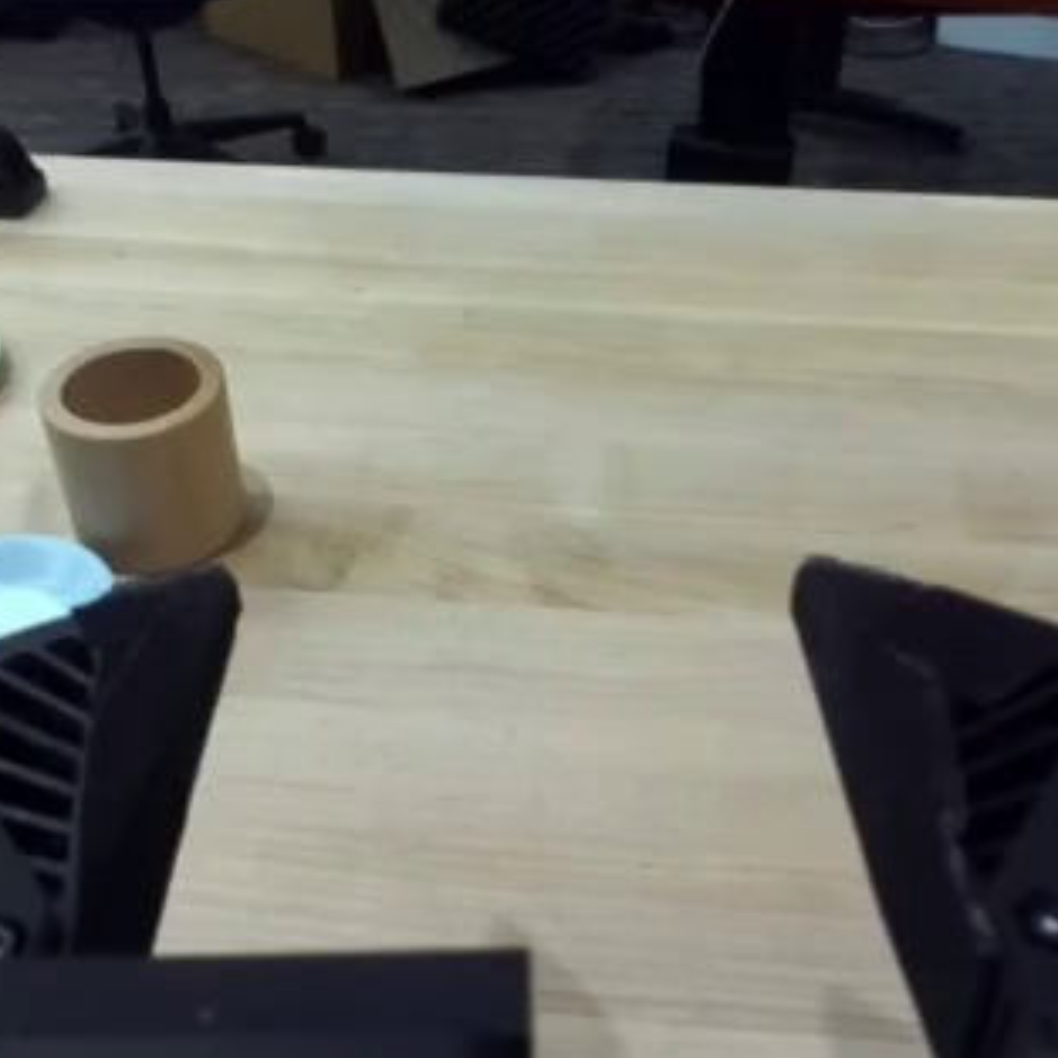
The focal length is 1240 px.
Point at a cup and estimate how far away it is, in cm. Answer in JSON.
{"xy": [143, 454], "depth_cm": 38.5}
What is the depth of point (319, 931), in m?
0.317
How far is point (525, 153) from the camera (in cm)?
273.0
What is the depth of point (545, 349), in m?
0.524
